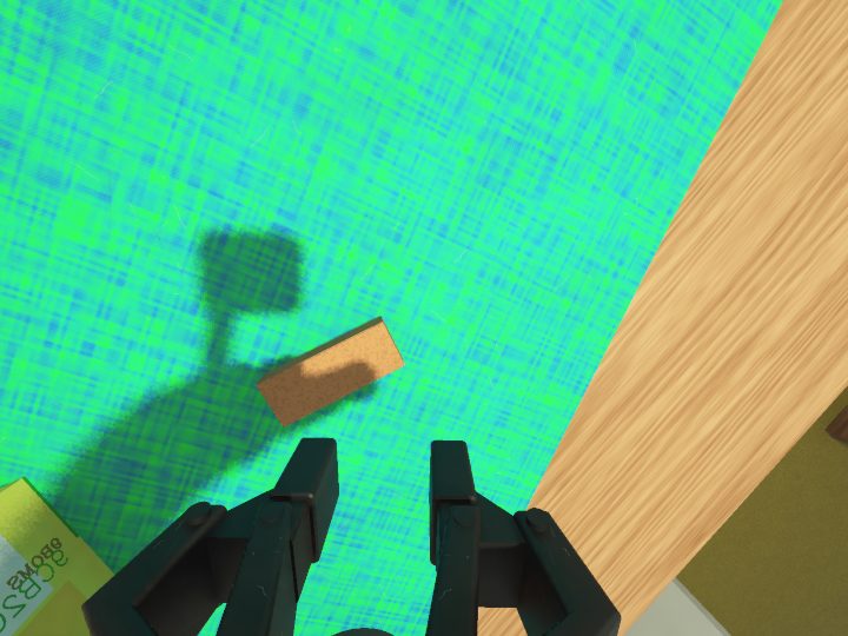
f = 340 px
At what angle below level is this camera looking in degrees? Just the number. 75
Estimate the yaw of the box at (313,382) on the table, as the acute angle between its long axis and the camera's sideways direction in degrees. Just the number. 25
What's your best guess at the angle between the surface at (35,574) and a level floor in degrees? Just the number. 90
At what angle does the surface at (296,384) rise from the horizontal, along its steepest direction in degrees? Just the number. 0
